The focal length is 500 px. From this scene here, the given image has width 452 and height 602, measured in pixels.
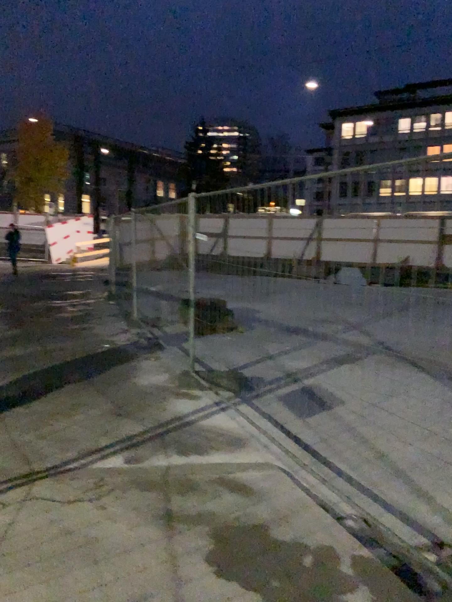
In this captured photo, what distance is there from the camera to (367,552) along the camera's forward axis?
245 centimetres

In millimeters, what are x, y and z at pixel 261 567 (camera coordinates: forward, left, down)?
(2293, -166, 1249)

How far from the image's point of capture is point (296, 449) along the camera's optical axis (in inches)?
144

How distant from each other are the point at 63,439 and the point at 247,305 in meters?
1.73

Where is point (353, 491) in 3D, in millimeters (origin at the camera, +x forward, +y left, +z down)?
(3051, -781, 1203)

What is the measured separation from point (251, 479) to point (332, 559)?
2.93 feet

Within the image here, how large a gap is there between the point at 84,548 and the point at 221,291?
7.93 ft

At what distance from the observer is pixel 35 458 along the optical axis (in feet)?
11.4

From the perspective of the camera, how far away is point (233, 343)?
13.7 ft

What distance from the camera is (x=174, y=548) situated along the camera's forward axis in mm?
2430

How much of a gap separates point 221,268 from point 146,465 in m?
1.81

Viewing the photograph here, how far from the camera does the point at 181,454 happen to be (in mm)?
3572

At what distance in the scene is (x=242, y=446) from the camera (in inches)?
146

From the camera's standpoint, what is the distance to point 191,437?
3.88 metres

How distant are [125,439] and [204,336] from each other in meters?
1.30

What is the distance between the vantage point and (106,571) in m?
2.24

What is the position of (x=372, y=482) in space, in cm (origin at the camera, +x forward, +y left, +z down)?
(319, -94, 120)
